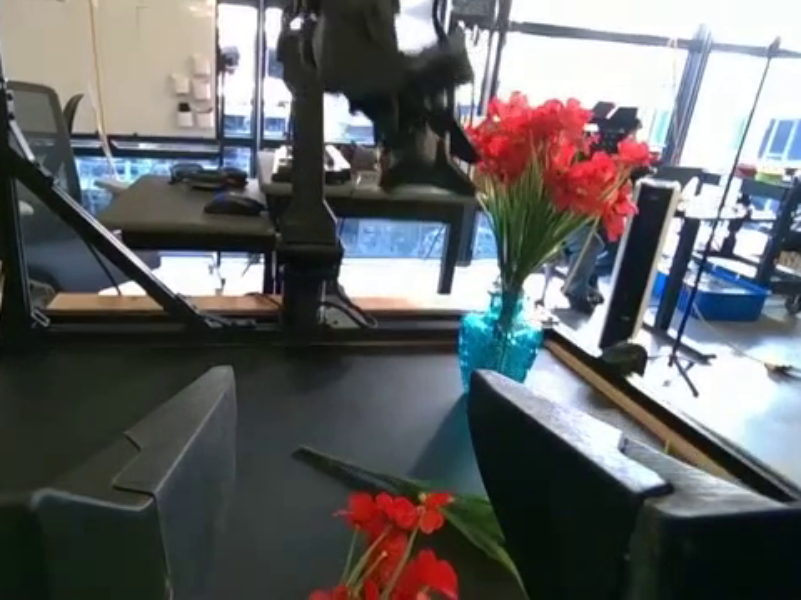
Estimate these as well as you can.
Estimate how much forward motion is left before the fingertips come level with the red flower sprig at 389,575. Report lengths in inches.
6.9

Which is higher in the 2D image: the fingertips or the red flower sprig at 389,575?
the fingertips

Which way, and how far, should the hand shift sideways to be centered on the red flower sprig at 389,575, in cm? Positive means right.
3.5

